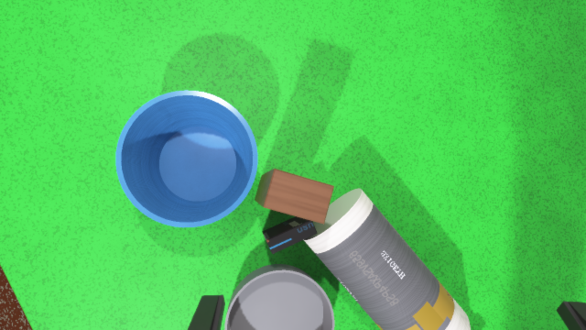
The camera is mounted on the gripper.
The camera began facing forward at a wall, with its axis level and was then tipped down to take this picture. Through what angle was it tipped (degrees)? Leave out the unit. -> 80
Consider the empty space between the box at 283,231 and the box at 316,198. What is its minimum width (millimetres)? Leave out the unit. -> 6
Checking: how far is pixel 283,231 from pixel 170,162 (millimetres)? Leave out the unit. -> 124
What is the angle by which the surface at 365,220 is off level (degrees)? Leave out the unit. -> 23
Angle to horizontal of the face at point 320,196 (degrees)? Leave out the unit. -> 0
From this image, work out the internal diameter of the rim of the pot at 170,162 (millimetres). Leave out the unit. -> 96
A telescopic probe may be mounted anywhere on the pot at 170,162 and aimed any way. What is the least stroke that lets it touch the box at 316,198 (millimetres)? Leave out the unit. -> 8
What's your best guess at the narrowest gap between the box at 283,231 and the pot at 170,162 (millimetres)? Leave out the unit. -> 37
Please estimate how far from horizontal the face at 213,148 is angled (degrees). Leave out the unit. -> 0
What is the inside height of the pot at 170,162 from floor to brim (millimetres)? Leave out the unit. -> 62
